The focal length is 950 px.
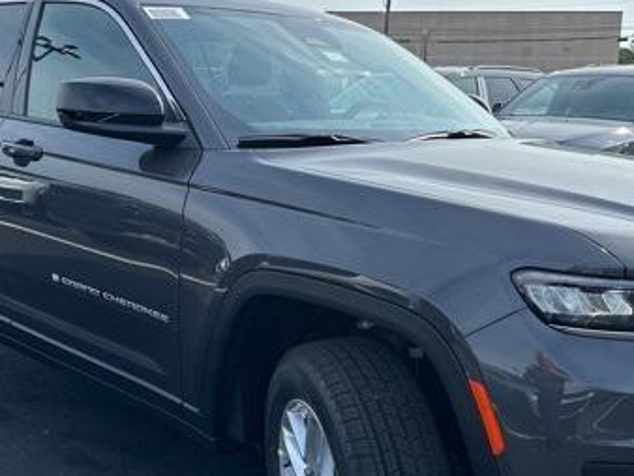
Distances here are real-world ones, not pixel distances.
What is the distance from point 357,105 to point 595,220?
1.44 meters

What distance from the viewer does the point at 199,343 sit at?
300 centimetres

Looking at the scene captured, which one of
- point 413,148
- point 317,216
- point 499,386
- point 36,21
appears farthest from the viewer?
point 36,21

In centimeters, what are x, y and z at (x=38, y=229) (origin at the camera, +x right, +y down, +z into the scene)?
(-108, -3, 368)

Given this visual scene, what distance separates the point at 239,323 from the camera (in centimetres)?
289

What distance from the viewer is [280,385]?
2737 mm

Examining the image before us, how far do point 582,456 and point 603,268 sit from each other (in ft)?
1.41

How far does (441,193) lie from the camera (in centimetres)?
254

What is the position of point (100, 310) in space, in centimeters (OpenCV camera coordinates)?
(-79, 26, 344)

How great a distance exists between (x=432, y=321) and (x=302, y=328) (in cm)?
77

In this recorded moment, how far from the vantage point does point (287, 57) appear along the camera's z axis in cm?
362

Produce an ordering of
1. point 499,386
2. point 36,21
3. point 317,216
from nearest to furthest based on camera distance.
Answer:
1. point 499,386
2. point 317,216
3. point 36,21

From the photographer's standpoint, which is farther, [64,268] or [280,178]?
[64,268]

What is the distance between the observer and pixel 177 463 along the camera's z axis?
12.9 ft

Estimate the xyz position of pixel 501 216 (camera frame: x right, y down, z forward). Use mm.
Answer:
(457, -53, 2343)

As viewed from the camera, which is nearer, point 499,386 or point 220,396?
point 499,386

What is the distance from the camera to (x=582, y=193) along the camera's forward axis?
260cm

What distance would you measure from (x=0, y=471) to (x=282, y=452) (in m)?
1.57

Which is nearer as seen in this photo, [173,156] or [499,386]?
[499,386]

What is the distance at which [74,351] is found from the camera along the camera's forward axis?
3646 mm

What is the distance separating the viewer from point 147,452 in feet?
13.2

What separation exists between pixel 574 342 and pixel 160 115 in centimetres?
152

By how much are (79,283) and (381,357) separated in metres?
1.41
